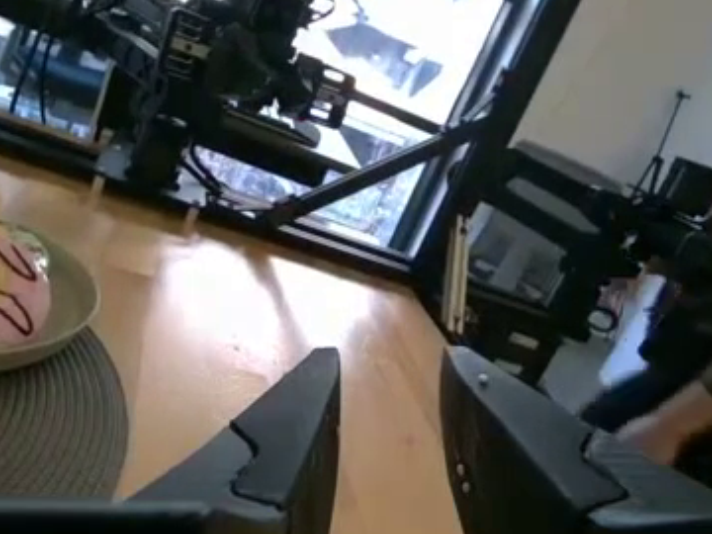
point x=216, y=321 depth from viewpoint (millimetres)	535
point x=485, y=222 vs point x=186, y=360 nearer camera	point x=186, y=360
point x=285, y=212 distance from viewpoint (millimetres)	808
